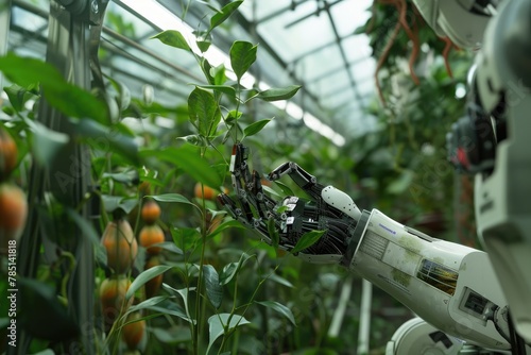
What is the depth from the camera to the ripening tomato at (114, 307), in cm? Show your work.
Edges: (123, 277), (106, 330)
Real size across the view ~ 12.6 cm
Size in pixels = sqrt((123 - 106)**2 + (330 - 277)**2) = 56 px
Focal length ~ 520 px
Depth = focal length * real size / size in pixels = 520 * 12.6 / 56 = 117.0 cm
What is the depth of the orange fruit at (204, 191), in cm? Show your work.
Edges: (194, 188), (215, 197)
Real size across the view ~ 6.9 cm
Size in pixels = sqrt((215 - 194)**2 + (197 - 188)**2) = 23 px
Depth = focal length * real size / size in pixels = 520 * 6.9 / 23 = 156.0 cm
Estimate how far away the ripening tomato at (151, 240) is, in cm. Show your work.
Edges: (152, 225), (152, 253)
Real size across the view ~ 7.7 cm
Size in pixels = 253 - 225 = 28 px
Depth = focal length * real size / size in pixels = 520 * 7.7 / 28 = 143.0 cm
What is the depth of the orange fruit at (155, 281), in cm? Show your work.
Edges: (154, 256), (153, 295)
Real size across the view ~ 9.4 cm
Size in pixels = sqrt((154 - 153)**2 + (295 - 256)**2) = 39 px
Depth = focal length * real size / size in pixels = 520 * 9.4 / 39 = 125.3 cm
